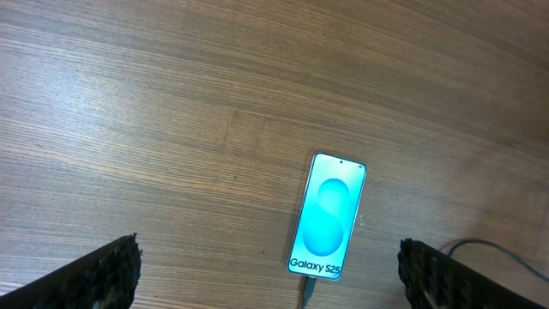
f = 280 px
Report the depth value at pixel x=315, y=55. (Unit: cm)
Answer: 33.9 cm.
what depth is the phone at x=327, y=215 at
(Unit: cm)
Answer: 33.4 cm.
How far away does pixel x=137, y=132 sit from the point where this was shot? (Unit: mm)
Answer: 298 mm.
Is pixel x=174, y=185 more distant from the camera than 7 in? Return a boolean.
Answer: True
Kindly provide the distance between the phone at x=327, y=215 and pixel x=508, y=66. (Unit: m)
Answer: 0.347 m.
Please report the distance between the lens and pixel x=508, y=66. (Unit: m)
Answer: 0.398 m.
